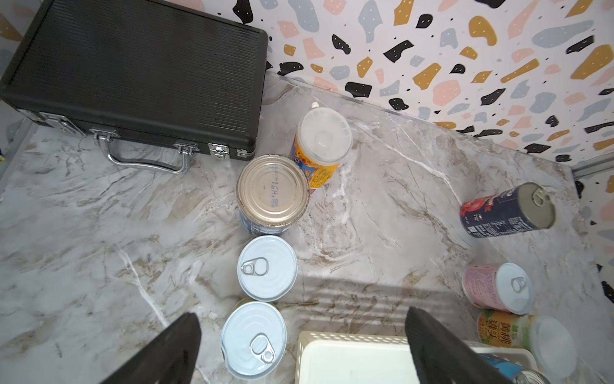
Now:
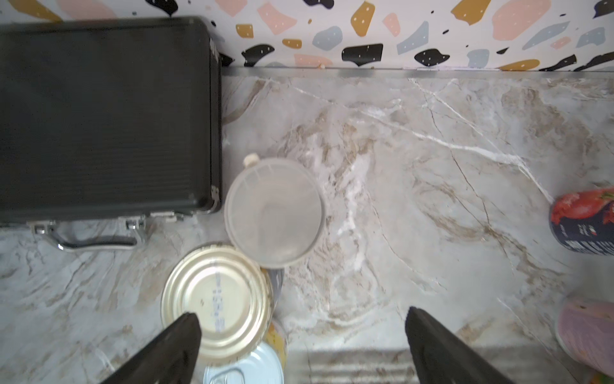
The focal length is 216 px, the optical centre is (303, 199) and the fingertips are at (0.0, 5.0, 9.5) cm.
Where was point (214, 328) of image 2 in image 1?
[270, 204]
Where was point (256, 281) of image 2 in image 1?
[301, 181]
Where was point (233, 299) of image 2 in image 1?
[285, 189]
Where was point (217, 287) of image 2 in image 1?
[275, 181]
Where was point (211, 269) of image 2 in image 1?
[273, 168]
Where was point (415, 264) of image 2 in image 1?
[381, 227]
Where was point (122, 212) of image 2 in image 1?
[185, 134]
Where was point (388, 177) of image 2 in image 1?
[368, 167]
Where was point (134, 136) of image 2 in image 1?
[208, 87]
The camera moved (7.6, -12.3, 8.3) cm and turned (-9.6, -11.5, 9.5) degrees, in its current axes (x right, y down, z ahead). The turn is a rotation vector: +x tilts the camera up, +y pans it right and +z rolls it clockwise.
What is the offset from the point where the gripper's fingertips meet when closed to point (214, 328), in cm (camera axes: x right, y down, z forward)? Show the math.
In image 1: (270, 204)
Lens distortion: small
Without the rotation = (270, 204) rotated by (9.6, 11.5, -9.5) degrees = (312, 170)
Parallax in y = 170 − 328 = -158 px
Pixels from centre = 170 − 199 = -29 px
Depth = (focal length × move down − pixels from centre × move ahead) ÷ parallax = (216 × (-12.3) − (-29) × 8.3) ÷ (-158) = (-2656.8 − (-240.7)) ÷ (-158) = -2416.1 ÷ (-158) = 15.3 cm
Right of the camera ≈ -6.3 cm
Down from the camera ≈ 8.5 cm
Offset = (right, down, depth) − fingertips = (-6.3, 8.5, 15.3) − (0.0, 5.0, 9.5) = (-6.3, 3.5, 5.8) cm
Would the fingertips close on that exact spot? no
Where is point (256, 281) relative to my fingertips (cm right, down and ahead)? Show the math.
In image 1: (301, 181)
Lens distortion: small
Without the rotation = (301, 181) rotated by (9.6, 11.5, -9.5) degrees = (339, 140)
Parallax in y = 140 − 281 = -141 px
Pixels from centre = 140 − 199 = -59 px
Depth = (focal length × move down − pixels from centre × move ahead) ÷ parallax = (216 × (-12.3) − (-59) × 8.3) ÷ (-141) = (-2656.8 − (-489.7)) ÷ (-141) = -2167.1 ÷ (-141) = 15.4 cm
Right of the camera ≈ -3.3 cm
Down from the camera ≈ 5.4 cm
Offset = (right, down, depth) − fingertips = (-3.3, 5.4, 15.4) − (0.0, 5.0, 9.5) = (-3.3, 0.4, 5.9) cm
Would the fingertips close on that exact spot? no
